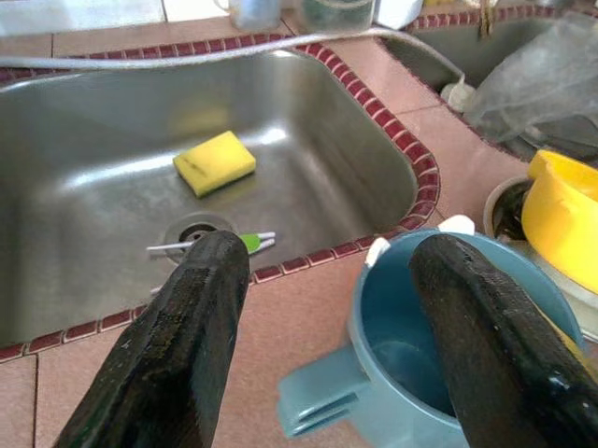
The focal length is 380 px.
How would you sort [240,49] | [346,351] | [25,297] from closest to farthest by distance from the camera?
[346,351], [25,297], [240,49]

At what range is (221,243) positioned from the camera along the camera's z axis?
0.094 m

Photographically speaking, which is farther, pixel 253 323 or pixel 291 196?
pixel 291 196

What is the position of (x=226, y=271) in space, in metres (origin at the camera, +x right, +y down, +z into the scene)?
(-0.016, 0.011, 0.082)

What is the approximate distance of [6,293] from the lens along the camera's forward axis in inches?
14.16

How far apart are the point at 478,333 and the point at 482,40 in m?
0.682

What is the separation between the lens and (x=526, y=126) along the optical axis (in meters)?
0.616

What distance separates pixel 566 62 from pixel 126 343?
74.1 centimetres

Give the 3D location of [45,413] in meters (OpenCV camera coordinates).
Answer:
(-0.132, 0.100, 0.195)

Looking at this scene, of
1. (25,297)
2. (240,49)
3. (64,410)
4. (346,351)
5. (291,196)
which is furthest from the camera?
(291,196)

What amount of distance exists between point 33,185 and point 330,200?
35.9 cm

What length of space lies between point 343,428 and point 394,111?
1.003 feet

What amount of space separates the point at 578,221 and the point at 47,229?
1.673 feet

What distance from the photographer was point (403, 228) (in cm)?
28.9

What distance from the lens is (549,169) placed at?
8.74 inches

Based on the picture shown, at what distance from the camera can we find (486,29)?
0.597m

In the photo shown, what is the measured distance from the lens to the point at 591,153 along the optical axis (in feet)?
1.895

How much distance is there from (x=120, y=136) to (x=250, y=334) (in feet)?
1.216

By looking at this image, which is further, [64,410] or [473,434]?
[64,410]

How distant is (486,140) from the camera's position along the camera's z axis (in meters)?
0.369

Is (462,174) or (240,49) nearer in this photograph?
(462,174)

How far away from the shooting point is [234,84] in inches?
19.28

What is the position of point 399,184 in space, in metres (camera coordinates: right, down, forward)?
(0.099, -0.038, 0.373)
